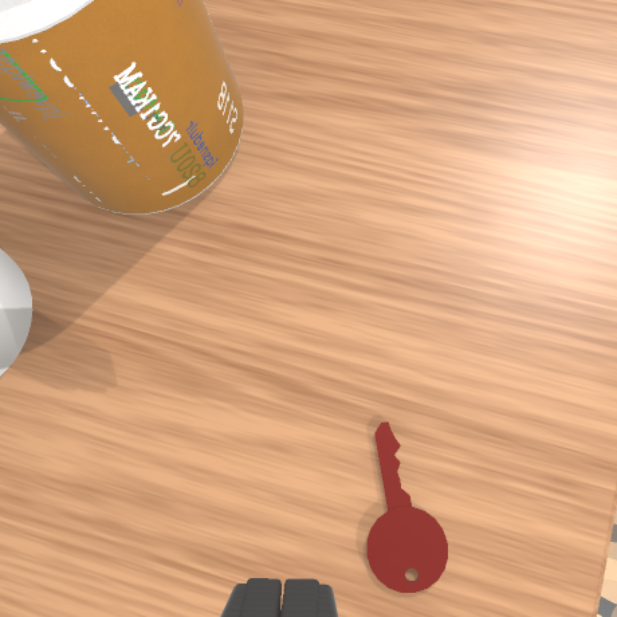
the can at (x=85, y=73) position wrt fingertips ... left by 5.1 centimetres, up by 12.0 centimetres, forward by 3.9 centimetres
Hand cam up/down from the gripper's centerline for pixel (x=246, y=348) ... up
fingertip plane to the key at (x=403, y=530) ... 6.2 centimetres
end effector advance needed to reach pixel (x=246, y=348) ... 9.4 centimetres
